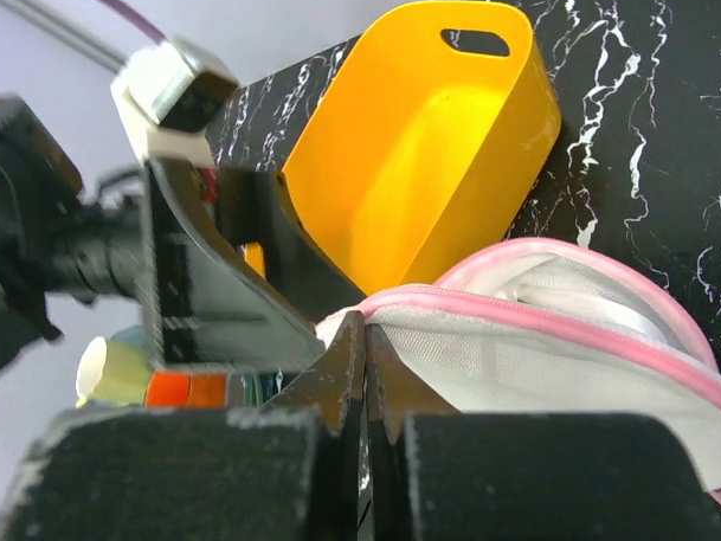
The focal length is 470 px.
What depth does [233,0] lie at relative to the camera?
2.210ft

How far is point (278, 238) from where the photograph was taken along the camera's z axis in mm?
298

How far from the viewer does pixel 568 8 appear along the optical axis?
462 millimetres

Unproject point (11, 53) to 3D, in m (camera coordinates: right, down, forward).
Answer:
(-0.545, -0.338, 0.729)

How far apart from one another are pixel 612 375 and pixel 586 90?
35.7cm

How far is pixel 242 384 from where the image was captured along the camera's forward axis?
48.9 cm

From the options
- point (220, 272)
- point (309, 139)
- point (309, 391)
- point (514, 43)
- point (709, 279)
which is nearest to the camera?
point (309, 391)

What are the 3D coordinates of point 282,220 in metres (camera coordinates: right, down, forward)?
(-0.050, -0.032, 0.296)

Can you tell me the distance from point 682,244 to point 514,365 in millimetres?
261

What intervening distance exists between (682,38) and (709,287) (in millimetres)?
218

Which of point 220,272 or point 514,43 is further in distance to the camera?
point 514,43

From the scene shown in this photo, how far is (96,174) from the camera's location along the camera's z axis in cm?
81.8

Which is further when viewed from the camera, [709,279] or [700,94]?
[700,94]

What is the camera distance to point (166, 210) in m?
0.212

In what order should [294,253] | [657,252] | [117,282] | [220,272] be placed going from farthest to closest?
[657,252], [294,253], [117,282], [220,272]

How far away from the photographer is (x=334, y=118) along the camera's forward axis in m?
0.486

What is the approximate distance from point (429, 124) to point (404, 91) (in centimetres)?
4.6

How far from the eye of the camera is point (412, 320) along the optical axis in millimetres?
149

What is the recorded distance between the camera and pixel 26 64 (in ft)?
2.438

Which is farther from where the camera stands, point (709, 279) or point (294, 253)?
point (709, 279)

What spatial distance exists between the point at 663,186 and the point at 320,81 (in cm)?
51.7

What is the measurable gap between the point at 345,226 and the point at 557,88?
0.264 metres

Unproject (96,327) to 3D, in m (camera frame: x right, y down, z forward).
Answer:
(-0.458, 0.098, 0.807)
